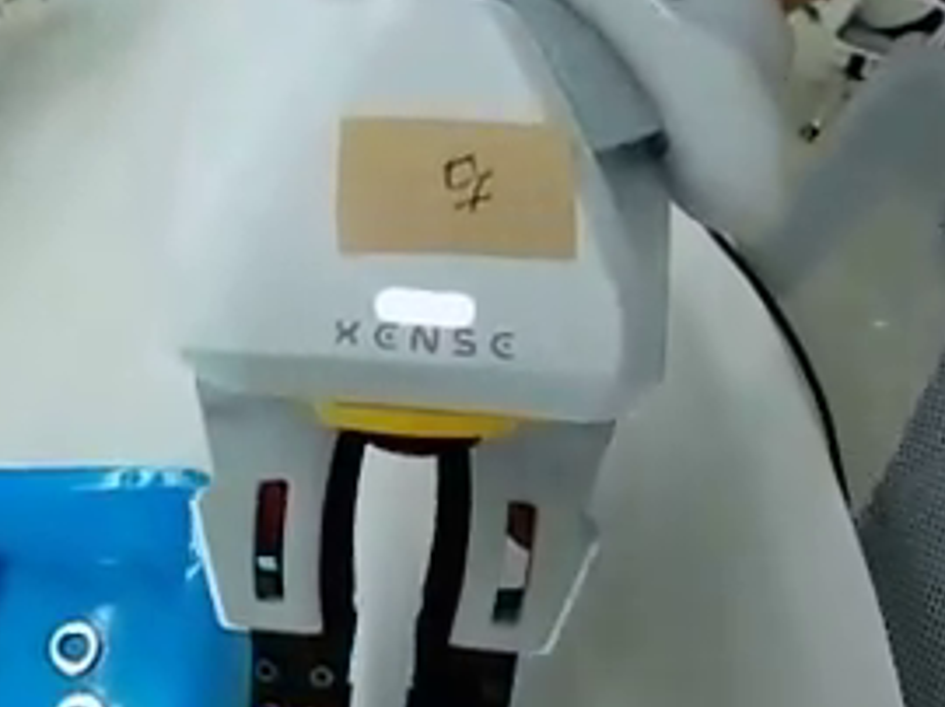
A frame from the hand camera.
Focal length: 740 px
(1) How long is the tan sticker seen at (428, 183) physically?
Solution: 2.7 centimetres
